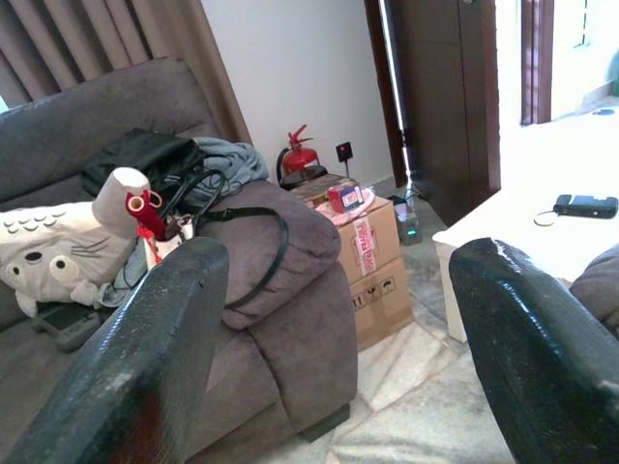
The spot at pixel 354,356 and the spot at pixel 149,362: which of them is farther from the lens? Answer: spot at pixel 354,356
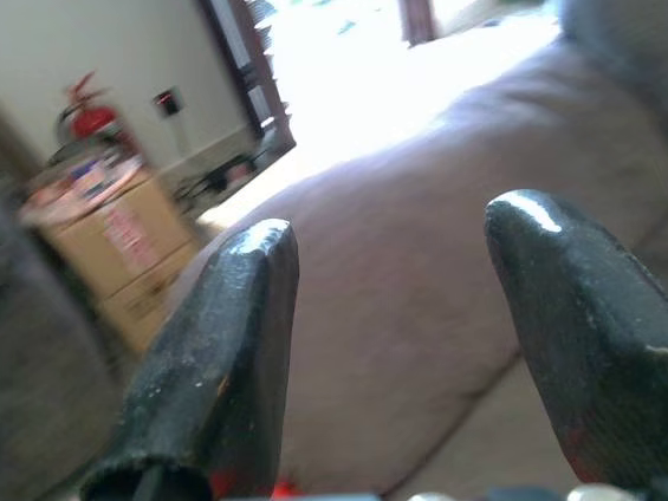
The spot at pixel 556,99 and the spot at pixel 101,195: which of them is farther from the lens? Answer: spot at pixel 101,195
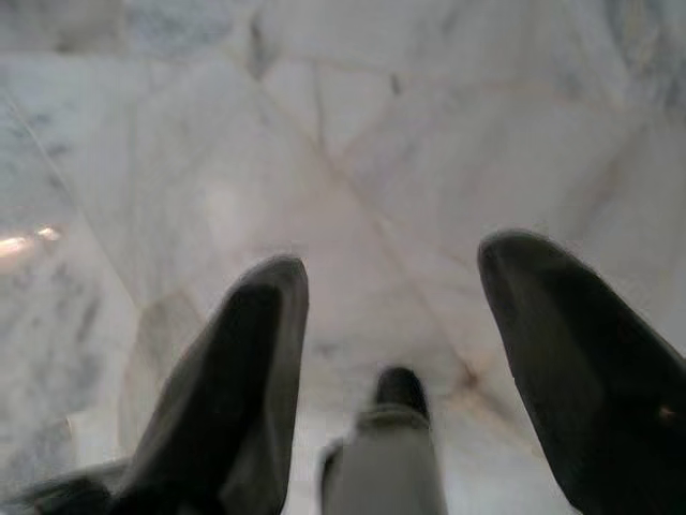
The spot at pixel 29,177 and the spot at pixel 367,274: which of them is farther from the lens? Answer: spot at pixel 29,177
